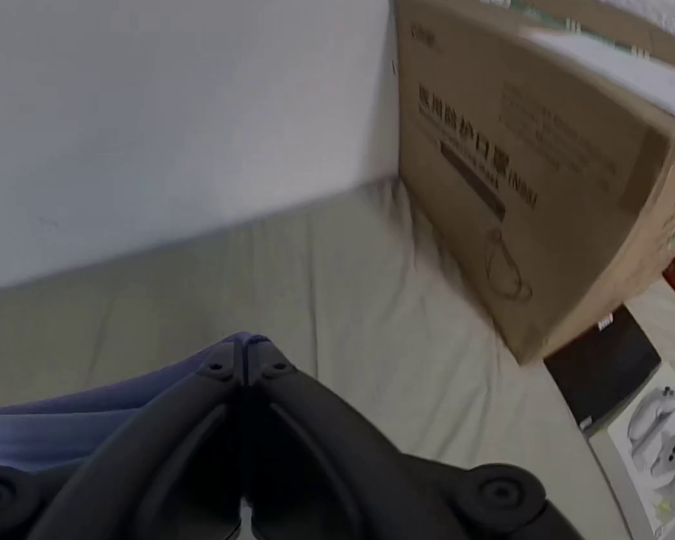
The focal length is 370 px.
Seen from the camera, pixel <297, 284> lies at a depth of 78.6 centimeters.
The Euclidean distance from pixel <297, 284> to pixel <61, 145> measures 60.1 centimeters.
Between pixel <61, 145> and pixel <0, 259>, the one more in the foreground is pixel <61, 145>.
